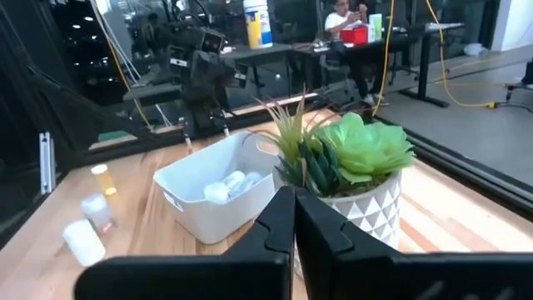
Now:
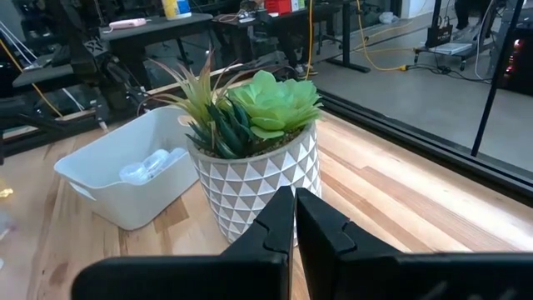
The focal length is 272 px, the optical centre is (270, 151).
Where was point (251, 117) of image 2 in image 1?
[341, 159]
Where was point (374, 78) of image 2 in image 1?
[454, 114]
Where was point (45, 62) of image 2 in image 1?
[147, 81]
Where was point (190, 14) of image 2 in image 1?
[271, 44]
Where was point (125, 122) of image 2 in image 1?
[209, 141]
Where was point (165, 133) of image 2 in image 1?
[243, 156]
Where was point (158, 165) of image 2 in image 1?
[235, 186]
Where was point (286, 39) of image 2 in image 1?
[358, 68]
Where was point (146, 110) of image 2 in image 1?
[226, 131]
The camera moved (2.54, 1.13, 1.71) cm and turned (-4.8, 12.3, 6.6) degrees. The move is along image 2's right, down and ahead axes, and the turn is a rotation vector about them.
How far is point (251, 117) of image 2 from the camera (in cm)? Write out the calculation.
In image 1: (341, 159)
Lens distortion: small
Corrected for the turn = (341, 159) rotated by (4.8, -12.3, -6.6) degrees = (280, 132)
Shift in x = 280 - 251 = 29 px
Pixels from centre = 280 - 270 = 10 px
Depth = (focal length * move right - pixels from centre * move ahead) / shift = (272 * 2.54 - 10 * 1.71) / 29 = (690.88 - 17.1) / 29 = 673.78 / 29 = 23.2 cm
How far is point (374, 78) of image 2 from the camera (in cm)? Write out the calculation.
In image 1: (454, 114)
Lens distortion: small
Corrected for the turn = (454, 114) rotated by (4.8, -12.3, -6.6) degrees = (375, 80)
Shift in y = 80 - 78 = 2 px, too small to triangulate
Depth ~ 314.6 cm
